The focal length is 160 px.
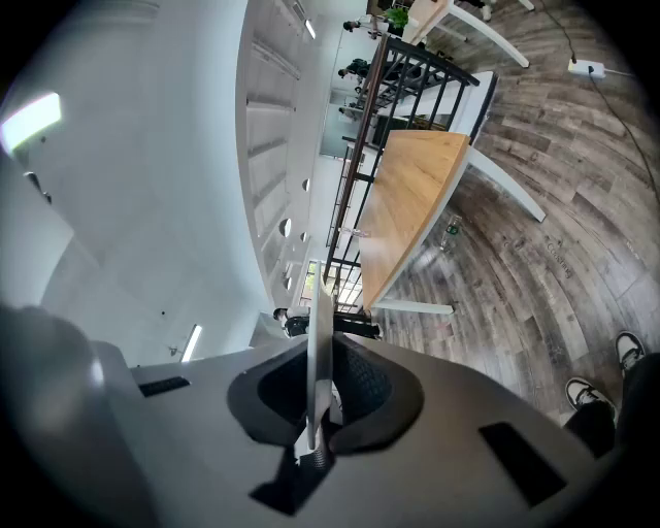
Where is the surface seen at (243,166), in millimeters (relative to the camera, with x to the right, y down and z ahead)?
(-849, -939, 1305)

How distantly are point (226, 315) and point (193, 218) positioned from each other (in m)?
2.21

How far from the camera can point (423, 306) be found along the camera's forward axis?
838 millimetres

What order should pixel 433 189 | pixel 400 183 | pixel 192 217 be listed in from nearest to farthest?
1. pixel 433 189
2. pixel 400 183
3. pixel 192 217

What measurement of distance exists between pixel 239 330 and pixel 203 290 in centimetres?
110.7

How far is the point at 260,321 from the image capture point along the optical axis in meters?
3.29

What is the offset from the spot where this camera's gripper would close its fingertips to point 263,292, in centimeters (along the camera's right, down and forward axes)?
(-127.1, 56.5, 276.9)

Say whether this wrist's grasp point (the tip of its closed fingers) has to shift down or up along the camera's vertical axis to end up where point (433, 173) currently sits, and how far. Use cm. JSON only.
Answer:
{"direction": "up", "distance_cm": 32.0}

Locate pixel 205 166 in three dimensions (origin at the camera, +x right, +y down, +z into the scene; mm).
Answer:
(-1285, -982, 1226)

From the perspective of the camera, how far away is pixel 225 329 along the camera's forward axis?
2.84 m

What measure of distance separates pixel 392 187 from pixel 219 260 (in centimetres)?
274.0

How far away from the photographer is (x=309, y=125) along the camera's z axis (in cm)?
401.5

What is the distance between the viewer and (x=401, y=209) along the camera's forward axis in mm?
593

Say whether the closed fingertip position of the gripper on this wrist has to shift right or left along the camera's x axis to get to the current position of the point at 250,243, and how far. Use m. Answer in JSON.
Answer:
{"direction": "left", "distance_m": 1.050}

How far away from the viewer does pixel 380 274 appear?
2.325 ft

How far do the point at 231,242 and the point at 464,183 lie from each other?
2655 millimetres

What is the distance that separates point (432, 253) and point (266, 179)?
189.22 inches

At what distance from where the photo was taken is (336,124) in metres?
4.29

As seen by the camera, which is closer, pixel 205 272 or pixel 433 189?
pixel 433 189

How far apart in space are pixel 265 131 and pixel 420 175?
181.85 inches

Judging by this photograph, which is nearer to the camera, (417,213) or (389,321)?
(417,213)

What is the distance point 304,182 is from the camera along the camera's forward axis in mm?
5309

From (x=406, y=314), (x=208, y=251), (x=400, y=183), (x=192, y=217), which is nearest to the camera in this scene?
(x=400, y=183)

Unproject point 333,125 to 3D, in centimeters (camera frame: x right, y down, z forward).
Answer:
(15.2, -460.4, 432.3)

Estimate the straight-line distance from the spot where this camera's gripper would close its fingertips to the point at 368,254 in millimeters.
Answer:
882

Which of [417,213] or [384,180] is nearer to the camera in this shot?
[417,213]

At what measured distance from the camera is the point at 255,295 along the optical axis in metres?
3.04
